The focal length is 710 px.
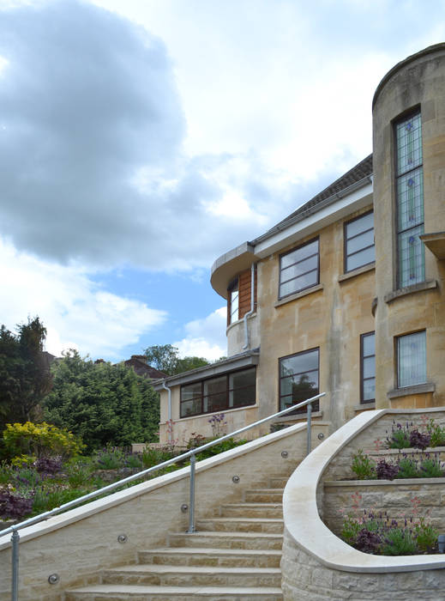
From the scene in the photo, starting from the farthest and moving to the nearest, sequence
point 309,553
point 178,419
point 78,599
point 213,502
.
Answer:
point 178,419, point 213,502, point 78,599, point 309,553

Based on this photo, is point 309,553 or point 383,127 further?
point 383,127

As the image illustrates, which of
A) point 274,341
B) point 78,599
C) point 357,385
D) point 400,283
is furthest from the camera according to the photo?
point 274,341

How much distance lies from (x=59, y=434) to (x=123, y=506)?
9954 millimetres

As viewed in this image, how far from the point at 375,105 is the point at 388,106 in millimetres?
723

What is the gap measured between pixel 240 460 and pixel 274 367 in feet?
28.4

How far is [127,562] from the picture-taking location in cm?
866

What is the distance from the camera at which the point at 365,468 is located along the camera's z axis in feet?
29.0

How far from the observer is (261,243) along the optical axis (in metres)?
19.8

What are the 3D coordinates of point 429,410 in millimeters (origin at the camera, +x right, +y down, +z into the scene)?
(3023, 1612, 10375)

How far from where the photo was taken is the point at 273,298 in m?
19.5

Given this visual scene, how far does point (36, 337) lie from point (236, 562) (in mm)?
16022

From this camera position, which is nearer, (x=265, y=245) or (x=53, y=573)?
(x=53, y=573)

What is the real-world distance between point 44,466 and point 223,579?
6345 millimetres

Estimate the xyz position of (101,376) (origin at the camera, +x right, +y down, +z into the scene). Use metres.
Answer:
(-5.32, 3.34, 31.23)

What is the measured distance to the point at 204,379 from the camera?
2216 cm

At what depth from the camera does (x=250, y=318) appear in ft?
66.7

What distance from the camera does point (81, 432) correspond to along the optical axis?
2922 centimetres

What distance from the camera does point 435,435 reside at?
31.2 feet

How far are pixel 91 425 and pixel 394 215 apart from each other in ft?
65.7

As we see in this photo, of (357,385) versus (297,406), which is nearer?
(297,406)

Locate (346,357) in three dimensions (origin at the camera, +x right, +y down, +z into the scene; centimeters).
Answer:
(285, 131, 1628)

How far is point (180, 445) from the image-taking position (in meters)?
22.2
